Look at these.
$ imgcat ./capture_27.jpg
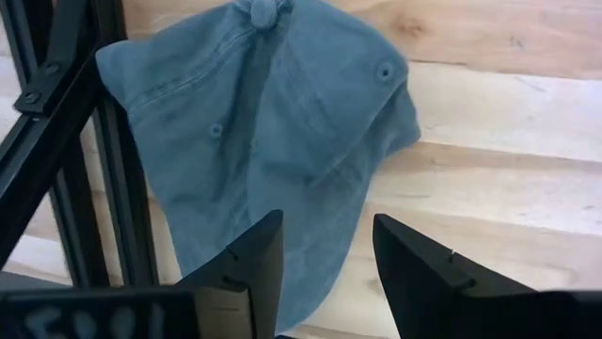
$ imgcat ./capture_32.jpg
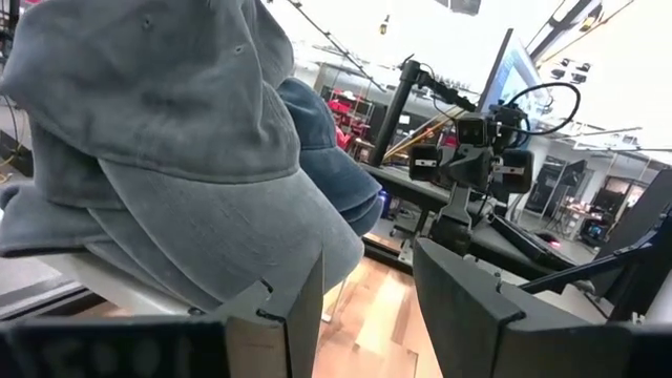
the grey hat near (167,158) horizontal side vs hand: Left
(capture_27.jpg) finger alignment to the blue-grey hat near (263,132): 32 mm to the left and 20 mm up
